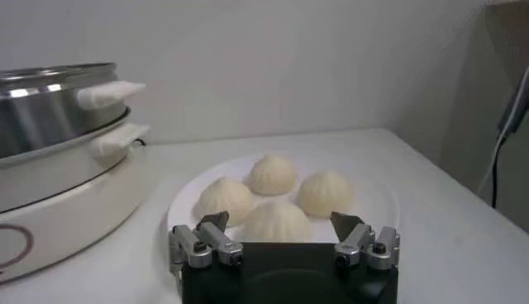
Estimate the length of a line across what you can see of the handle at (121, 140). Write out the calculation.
Actual size ≈ 3.0 cm
Opposite edges: (115, 129), (125, 148)
Size in the image = sqrt((125 - 115)^2 + (148 - 129)^2) = 21 px
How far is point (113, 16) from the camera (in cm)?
56.1
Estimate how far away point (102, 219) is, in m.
0.36
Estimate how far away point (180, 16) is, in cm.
56.0
